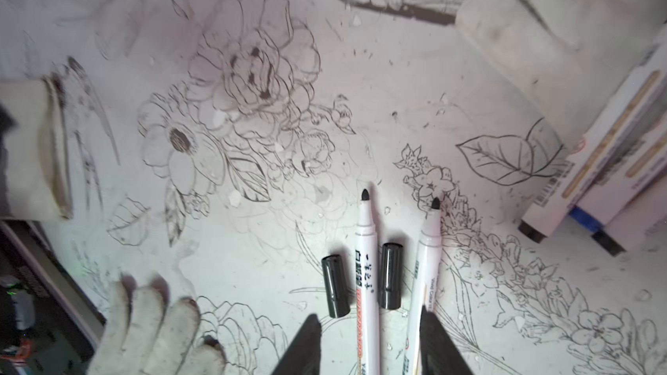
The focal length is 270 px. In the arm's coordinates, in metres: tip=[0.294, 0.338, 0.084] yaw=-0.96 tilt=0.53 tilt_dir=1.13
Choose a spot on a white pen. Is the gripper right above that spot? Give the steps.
White pen: at (429, 242)
Spot straight below the gripper: (400, 271)
Gap right in the picture ≈ 0.017 m
Gap up in the picture ≈ 0.017 m
Picture right, in the arm's axes = (cos(yaw), sin(yaw)) = (cos(-0.96), sin(-0.96)) = (0.574, -0.819)
Picture up, in the arm's axes = (-sin(yaw), cos(yaw)) = (0.819, 0.574)
Move = gap right × picture right + gap up × picture up = 0.017 × (0.574, -0.819) + 0.017 × (0.819, 0.574) = (0.024, -0.004) m
Goal = tip + move = (0.294, 0.338) + (0.024, -0.004) = (0.318, 0.334) m
Distance to move = √(0.024² + (-0.004)²) = 0.024 m
Lined up (within 0.02 m)? 0.024 ≥ 0.02, so no
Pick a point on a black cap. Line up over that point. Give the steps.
Black cap: at (332, 266)
Spot straight below the gripper: (400, 271)
Gap right in the picture ≈ -0.042 m
Gap up in the picture ≈ -0.001 m
Picture right, in the arm's axes = (cos(yaw), sin(yaw)) = (cos(-0.96), sin(-0.96)) = (0.574, -0.819)
Picture up, in the arm's axes = (-sin(yaw), cos(yaw)) = (0.819, 0.574)
Move = gap right × picture right + gap up × picture up = -0.042 × (0.574, -0.819) + (-0.001) × (0.819, 0.574) = (-0.025, 0.034) m
Goal = tip + move = (0.294, 0.338) + (-0.025, 0.034) = (0.269, 0.372) m
Distance to move = √((-0.025)² + 0.034²) = 0.042 m
Lined up to begin with (within 0.02 m)? 0.042 ≥ 0.02, so no
